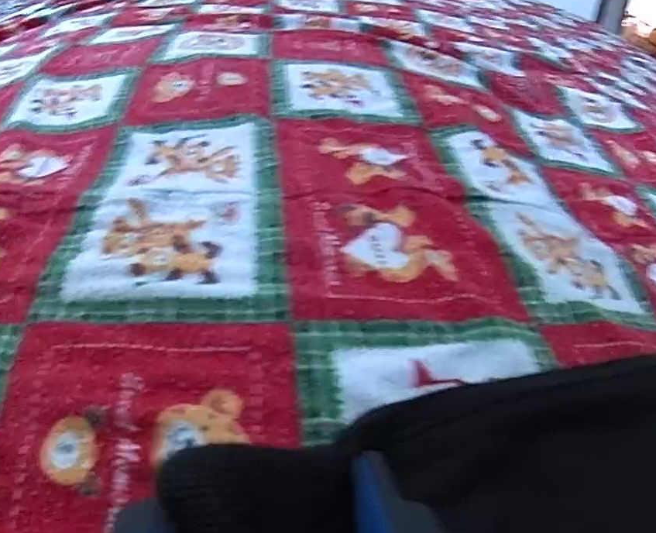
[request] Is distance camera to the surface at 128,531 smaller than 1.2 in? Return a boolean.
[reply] false
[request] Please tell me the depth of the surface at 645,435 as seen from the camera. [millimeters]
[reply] 136 mm.
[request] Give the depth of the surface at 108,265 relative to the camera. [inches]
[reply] Approximately 6.6 in.
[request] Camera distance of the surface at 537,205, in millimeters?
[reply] About 247 mm.
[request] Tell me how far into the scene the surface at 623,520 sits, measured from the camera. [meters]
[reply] About 0.111 m from the camera.
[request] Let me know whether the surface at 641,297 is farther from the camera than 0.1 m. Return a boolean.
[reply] true
